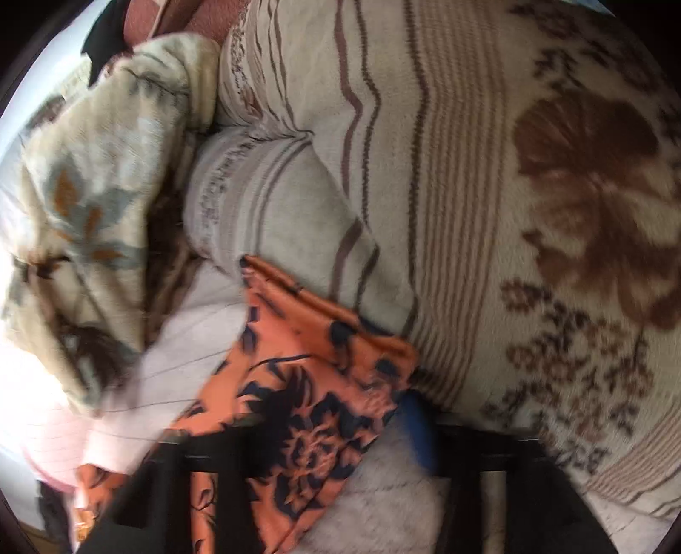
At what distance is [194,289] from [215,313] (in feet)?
0.202

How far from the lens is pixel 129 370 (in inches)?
9.62

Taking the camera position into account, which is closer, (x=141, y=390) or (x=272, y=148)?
(x=272, y=148)

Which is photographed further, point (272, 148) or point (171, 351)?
point (171, 351)

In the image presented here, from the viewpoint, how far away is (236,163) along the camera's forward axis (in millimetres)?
182

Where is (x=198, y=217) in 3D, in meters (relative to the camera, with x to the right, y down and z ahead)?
(-0.146, -0.082, 0.226)

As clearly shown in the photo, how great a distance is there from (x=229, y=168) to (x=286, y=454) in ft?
0.698

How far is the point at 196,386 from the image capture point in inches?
6.89

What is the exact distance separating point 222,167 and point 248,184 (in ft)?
0.227

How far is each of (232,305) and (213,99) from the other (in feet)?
0.839

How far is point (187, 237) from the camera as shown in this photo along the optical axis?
26.0 centimetres

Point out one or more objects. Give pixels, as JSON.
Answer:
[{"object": "leaf-print blanket", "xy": [93, 183]}]

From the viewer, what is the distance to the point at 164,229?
0.252 meters

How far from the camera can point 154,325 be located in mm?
239

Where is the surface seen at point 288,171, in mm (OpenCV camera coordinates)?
(-32, -73, 136)

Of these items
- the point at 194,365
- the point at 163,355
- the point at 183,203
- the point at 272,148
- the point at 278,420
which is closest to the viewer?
the point at 278,420

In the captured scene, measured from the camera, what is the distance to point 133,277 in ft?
0.698

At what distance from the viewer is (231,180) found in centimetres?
18.0
